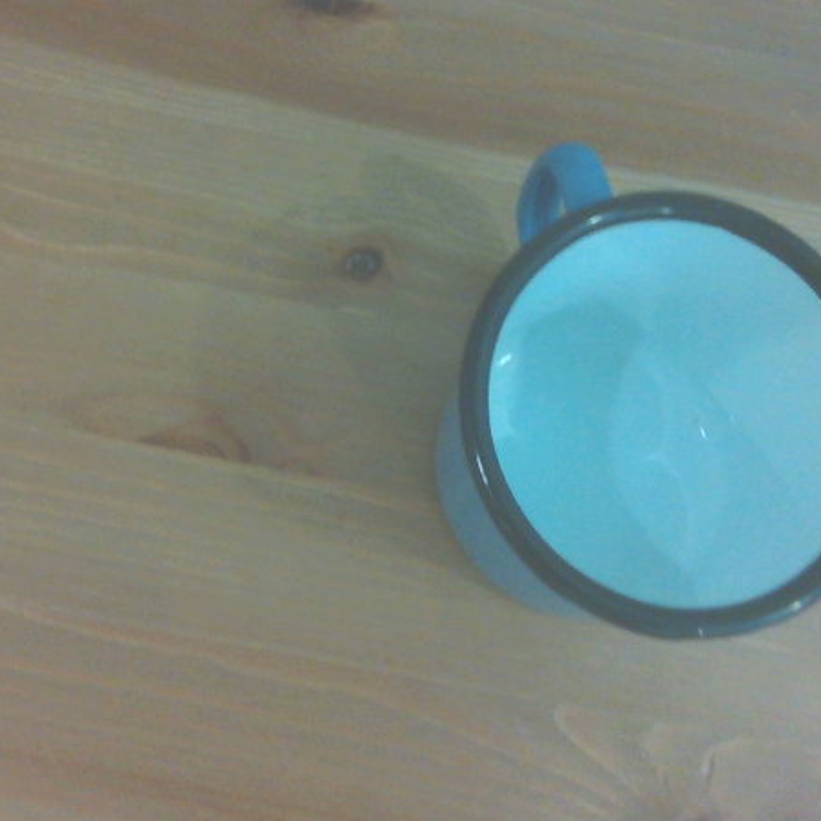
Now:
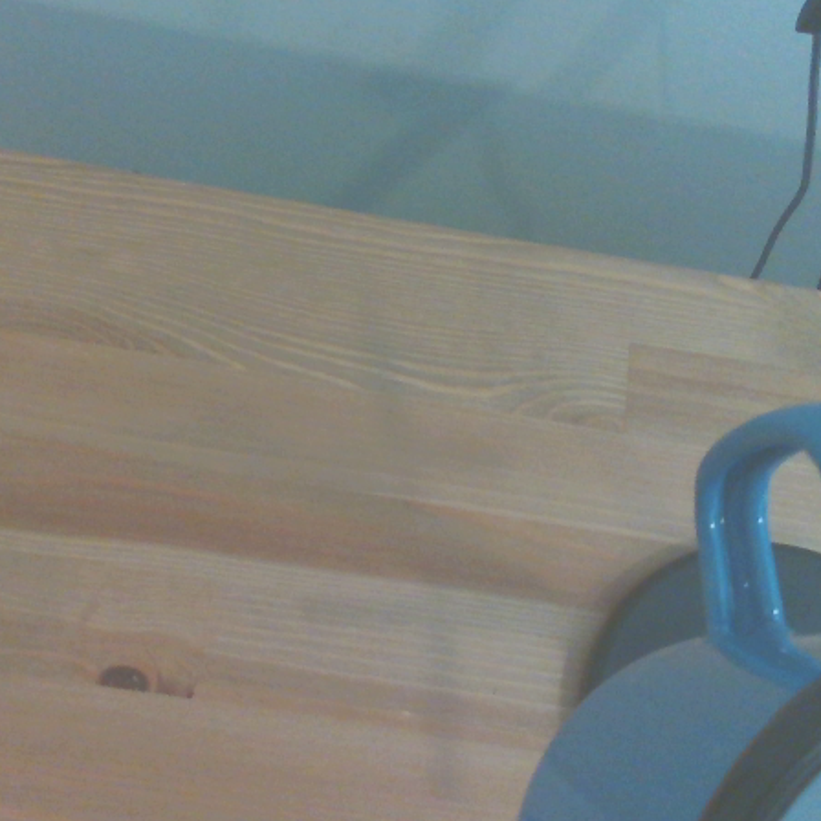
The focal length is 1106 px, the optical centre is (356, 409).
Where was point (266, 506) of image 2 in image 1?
[810, 127]
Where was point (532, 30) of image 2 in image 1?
out of view
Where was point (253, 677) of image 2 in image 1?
hidden
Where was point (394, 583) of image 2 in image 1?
out of view
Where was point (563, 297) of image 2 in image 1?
out of view
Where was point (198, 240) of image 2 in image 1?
out of view
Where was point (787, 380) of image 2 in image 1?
out of view
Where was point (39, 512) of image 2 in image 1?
[498, 123]
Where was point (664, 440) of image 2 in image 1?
out of view
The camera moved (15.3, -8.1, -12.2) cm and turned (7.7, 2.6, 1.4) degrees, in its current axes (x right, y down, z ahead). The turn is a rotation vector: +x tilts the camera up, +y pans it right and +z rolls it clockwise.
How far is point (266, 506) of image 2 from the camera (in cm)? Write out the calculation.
Match in image 1: (810, 127)
Lens distortion: small
Without the rotation = (810, 127) rotated by (-7.7, -2.6, -1.4) degrees = (737, 274)
Disparity in x = 737 - 266 = 471 px
Pixels from centre = 737 - 356 = 381 px
Depth = (focal length * move right - pixels from centre * move ahead) / disparity = (1106 * 15.3 - 381 * (-12.2)) / 471 = (16921.8 - (-4648.2)) / 471 = 21570 / 471 = 45.8 cm
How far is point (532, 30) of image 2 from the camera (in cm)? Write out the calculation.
Match in image 1: out of view, so can't triangulate
Depth by eye ≈ 80.0 cm
